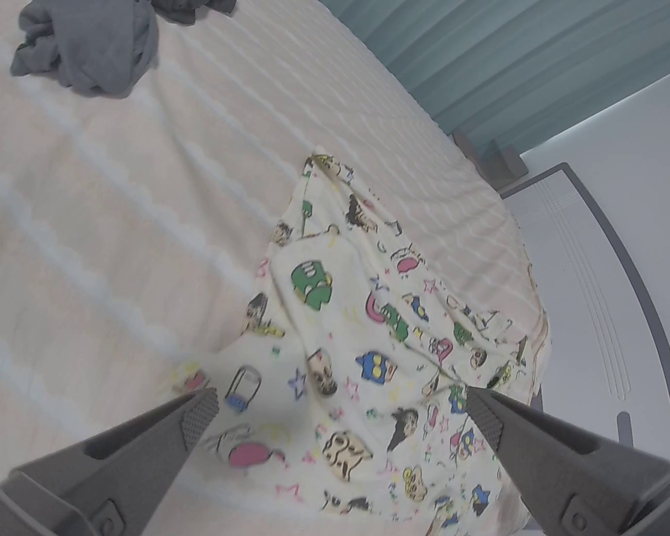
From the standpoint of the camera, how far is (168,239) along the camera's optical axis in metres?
0.189

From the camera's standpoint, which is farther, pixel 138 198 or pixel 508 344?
pixel 508 344

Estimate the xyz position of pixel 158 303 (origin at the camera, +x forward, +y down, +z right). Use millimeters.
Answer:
(169, 26, -127)

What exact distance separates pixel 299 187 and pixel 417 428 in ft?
1.060

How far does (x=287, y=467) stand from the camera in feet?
0.575

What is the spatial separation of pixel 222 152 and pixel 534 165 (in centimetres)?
163.8

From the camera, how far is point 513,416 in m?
0.061

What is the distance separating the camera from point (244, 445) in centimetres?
16.6

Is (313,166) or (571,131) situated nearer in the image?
(313,166)

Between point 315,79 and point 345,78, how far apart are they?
15.7cm

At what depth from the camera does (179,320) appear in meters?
0.175

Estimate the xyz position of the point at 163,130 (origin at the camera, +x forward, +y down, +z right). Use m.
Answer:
(0.210, -0.131, -0.166)

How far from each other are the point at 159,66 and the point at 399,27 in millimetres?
1371

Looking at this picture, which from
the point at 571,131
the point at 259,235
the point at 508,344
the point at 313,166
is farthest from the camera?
the point at 571,131

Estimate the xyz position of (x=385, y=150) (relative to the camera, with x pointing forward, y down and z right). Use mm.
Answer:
(530, -252, 106)

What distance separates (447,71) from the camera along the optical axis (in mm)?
1146

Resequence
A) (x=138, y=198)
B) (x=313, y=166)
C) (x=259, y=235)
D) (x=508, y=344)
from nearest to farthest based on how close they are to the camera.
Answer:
(x=138, y=198), (x=259, y=235), (x=313, y=166), (x=508, y=344)

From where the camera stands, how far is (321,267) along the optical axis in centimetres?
25.4

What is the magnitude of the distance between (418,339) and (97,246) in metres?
0.350

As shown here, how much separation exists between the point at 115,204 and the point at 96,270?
2.18 inches

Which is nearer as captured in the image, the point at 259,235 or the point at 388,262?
the point at 259,235

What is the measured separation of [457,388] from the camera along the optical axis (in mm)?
364

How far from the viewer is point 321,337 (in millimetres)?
239
